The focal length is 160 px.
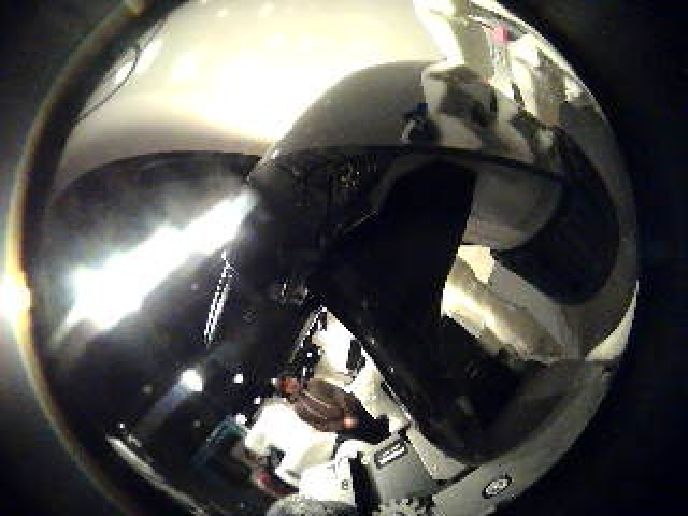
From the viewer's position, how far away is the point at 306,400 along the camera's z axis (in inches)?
47.51
